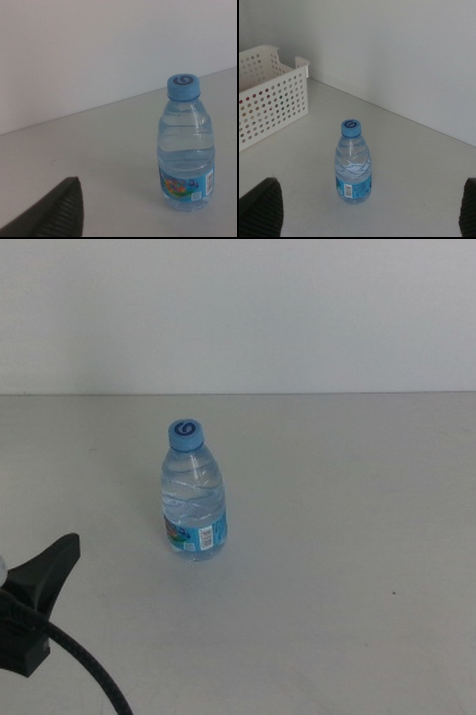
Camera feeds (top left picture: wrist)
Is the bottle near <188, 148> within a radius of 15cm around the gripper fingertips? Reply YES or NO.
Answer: NO
